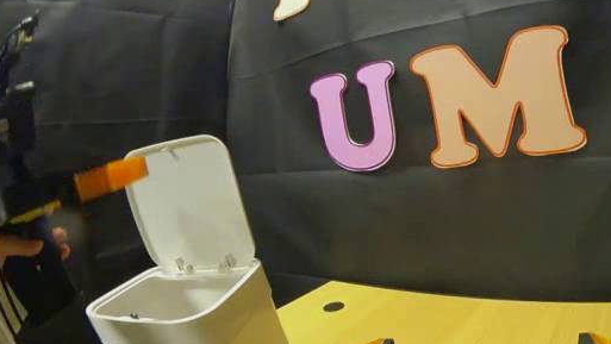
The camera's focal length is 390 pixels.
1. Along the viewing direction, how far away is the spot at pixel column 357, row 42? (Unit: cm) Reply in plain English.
Relative to the camera, the spot at pixel column 357, row 42 sits at a depth of 102 centimetres.
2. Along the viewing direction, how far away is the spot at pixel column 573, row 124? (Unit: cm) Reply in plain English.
Relative to the camera, the spot at pixel column 573, row 124 sits at a depth of 62 centimetres.
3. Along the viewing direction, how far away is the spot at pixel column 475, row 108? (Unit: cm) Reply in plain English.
Relative to the camera, the spot at pixel column 475, row 108 sits at a depth of 78 centimetres.
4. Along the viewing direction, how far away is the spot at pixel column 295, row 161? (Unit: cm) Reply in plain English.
Relative to the camera, the spot at pixel column 295, row 161 sits at a depth of 123 centimetres.
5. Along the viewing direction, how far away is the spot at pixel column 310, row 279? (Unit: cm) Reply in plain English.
Relative to the camera, the spot at pixel column 310, row 279 sits at a depth of 126 centimetres.
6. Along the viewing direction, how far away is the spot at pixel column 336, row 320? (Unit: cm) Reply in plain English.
Relative to the camera, the spot at pixel column 336, row 320 sits at a depth of 86 centimetres.
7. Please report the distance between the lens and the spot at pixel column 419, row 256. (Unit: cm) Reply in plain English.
The spot at pixel column 419, row 256 sits 94 centimetres from the camera.
